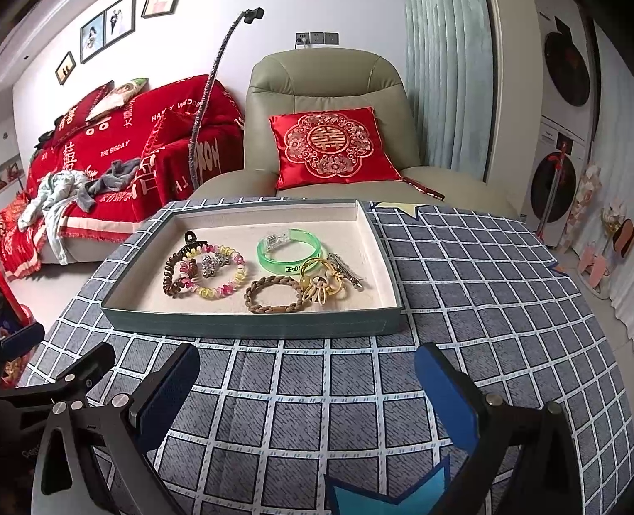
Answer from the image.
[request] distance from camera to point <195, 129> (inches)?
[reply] 25.8
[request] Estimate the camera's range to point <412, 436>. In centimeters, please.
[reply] 13.6
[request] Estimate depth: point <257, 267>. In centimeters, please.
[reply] 28.6
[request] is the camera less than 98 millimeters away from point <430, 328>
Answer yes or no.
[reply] No.
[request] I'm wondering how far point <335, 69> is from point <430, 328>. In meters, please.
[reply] 1.148
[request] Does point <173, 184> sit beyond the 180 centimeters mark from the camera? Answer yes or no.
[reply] No.
